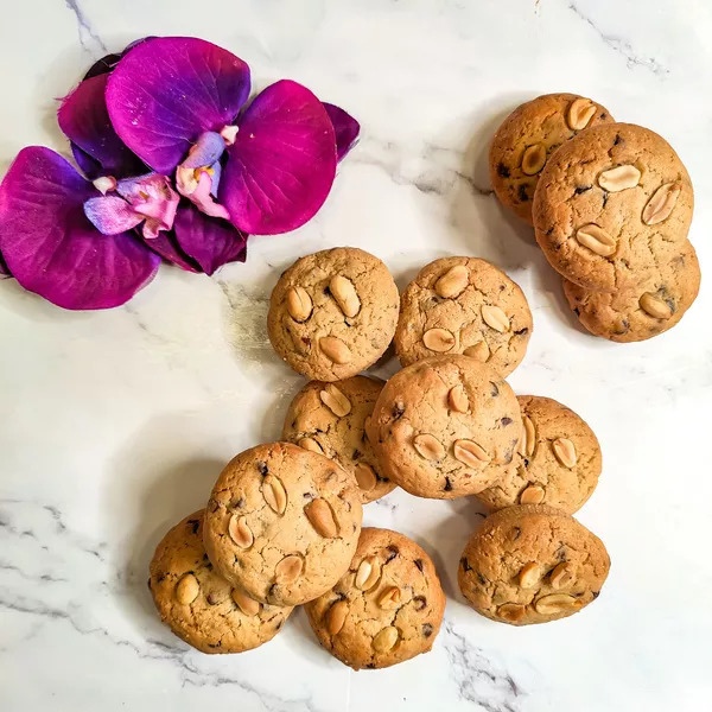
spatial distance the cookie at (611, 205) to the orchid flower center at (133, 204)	16.7 centimetres
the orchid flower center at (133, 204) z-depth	39.1 centimetres
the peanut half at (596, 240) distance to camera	36.9 centimetres
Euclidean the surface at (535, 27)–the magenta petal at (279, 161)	11.1 centimetres
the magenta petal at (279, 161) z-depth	39.5 centimetres
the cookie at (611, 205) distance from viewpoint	36.7 centimetres
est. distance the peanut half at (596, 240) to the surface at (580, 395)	7.0 centimetres
